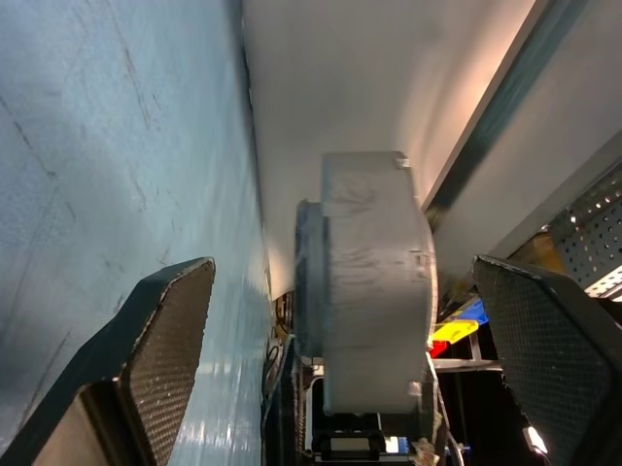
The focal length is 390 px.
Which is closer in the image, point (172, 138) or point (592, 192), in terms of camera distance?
point (172, 138)

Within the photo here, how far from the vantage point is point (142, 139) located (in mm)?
213

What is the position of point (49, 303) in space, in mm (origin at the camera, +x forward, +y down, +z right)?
(133, 24, -92)

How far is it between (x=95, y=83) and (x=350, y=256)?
0.470 feet

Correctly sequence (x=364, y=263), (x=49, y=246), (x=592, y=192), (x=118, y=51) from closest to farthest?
(x=364, y=263)
(x=49, y=246)
(x=118, y=51)
(x=592, y=192)

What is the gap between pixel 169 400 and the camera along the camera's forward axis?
7.4 cm

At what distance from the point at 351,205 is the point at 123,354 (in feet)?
0.201

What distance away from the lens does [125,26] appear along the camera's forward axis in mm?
188

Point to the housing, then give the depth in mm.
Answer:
[374,282], 89 mm

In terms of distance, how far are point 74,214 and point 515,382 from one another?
158mm

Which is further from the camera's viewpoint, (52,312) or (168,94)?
(168,94)

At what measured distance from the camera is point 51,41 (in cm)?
13.3

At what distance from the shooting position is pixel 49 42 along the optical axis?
132mm

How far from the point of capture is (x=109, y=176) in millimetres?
176

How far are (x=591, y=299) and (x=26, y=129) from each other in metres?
0.160

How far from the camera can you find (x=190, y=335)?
8.8 centimetres

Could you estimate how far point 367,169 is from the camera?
0.355 ft

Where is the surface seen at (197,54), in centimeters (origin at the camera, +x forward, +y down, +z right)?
(31.8, -15.2, -9.3)
